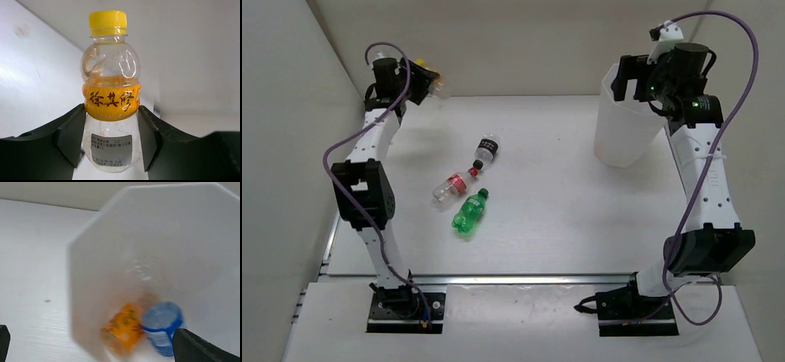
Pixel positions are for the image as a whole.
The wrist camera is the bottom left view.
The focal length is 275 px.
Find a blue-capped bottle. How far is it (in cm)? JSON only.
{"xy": [160, 328], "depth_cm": 41.2}
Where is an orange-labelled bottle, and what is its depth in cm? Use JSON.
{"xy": [122, 329], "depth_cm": 44.6}
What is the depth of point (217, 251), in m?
0.335
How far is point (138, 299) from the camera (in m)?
0.494
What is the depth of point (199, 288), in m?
0.418
